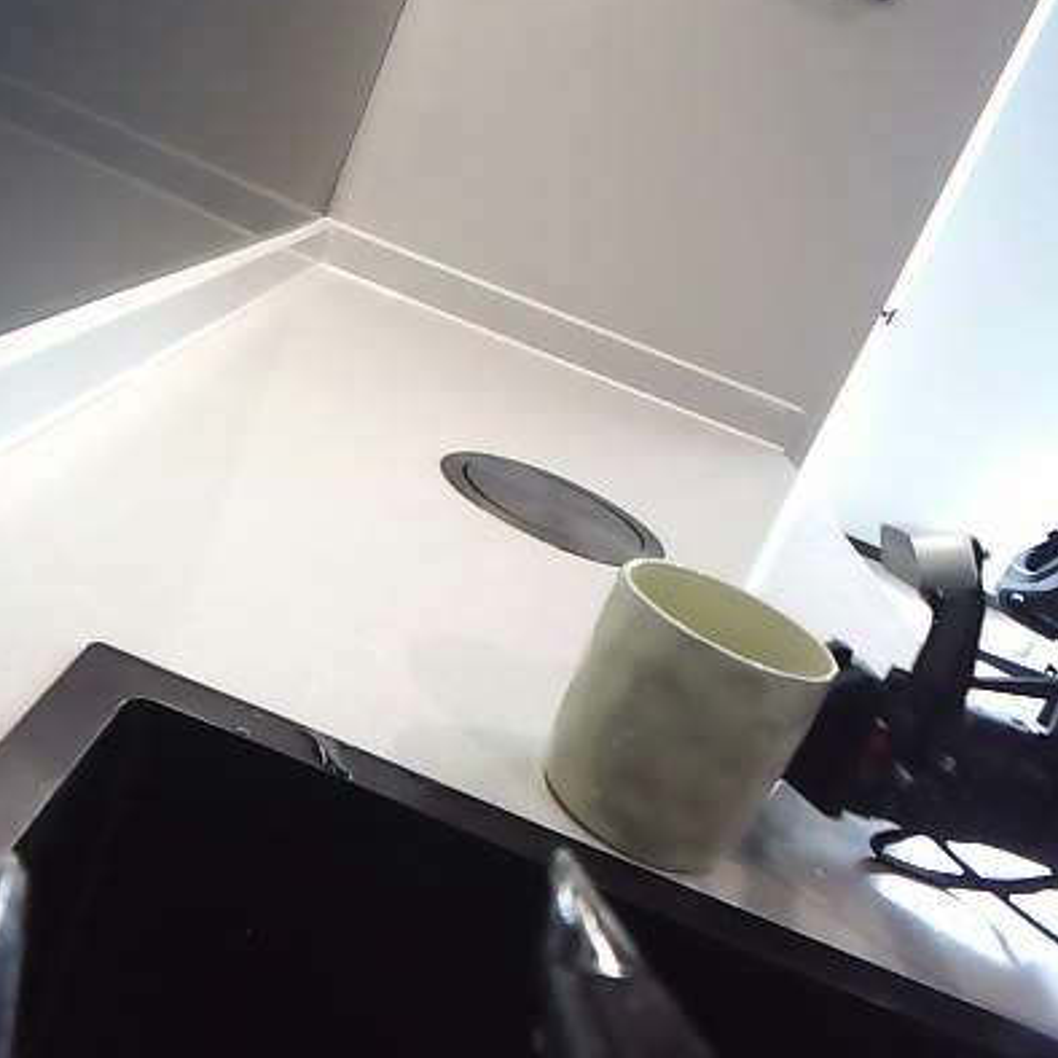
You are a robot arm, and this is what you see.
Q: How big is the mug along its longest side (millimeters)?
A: about 118 mm
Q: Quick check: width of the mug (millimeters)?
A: about 82 mm
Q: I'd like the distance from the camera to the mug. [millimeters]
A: about 444 mm
